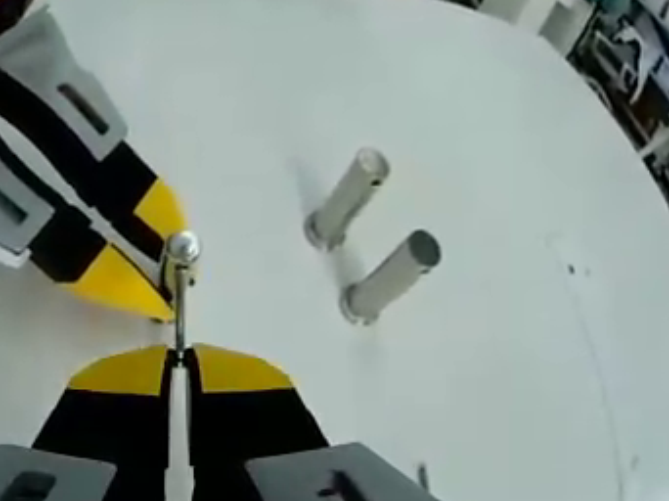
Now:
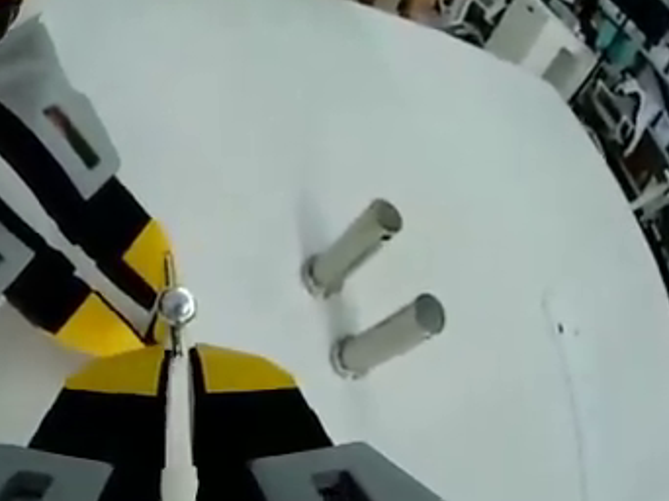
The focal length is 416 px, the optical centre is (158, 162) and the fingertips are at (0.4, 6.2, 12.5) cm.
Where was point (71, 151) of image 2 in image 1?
[83, 121]
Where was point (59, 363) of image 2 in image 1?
[81, 318]
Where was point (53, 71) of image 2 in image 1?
[63, 52]
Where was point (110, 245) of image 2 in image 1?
[122, 202]
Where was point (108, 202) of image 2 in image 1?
[119, 163]
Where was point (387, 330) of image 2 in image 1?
[389, 270]
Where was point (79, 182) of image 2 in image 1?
[92, 147]
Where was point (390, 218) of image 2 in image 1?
[377, 164]
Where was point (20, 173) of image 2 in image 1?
[38, 144]
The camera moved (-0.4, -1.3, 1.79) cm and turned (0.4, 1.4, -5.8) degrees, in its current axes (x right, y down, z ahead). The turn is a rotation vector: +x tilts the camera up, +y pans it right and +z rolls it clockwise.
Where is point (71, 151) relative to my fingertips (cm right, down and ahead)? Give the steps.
Same point in image 1: (83, 121)
Lens distortion: small
Without the rotation = (83, 121) rotated by (-0.4, -1.4, 5.8) degrees = (77, 116)
Shift in y = 116 - 151 = -35 px
Pixels from centre = 116 - 162 = -46 px
Depth = (focal length × move down - pixels from centre × move ahead) / shift = (416 × (-1.3) - (-46) × 1.79) / (-35) = (-540.8 - (-82.34)) / (-35) = -458.46 / (-35) = 13.1 cm
Right of the camera = (x - centre x) × depth / focal length = (71 - 158) × 13.1 / 416 = -2.7 cm
Down from the camera = (y - centre y) × depth / focal length = (151 - 162) × 13.1 / 416 = -0.3 cm
Offset = (right, down, depth) - fingertips = (-2.7, -0.3, 13.1) - (0.4, 6.2, 12.5) = (-3.1, -6.5, 0.6) cm
Is that point where the fingertips would close? no
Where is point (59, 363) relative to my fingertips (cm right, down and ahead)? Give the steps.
Same point in image 1: (81, 318)
Lens distortion: too large to triangulate
Depth ≈ 16.1 cm
Right of the camera ≈ -4.3 cm
Down from the camera ≈ 8.6 cm
Offset = (right, down, depth) - fingertips = (-4.3, 8.6, 16.1) - (0.4, 6.2, 12.5) = (-4.7, 2.4, 3.6) cm
Is that point where the fingertips would close? no
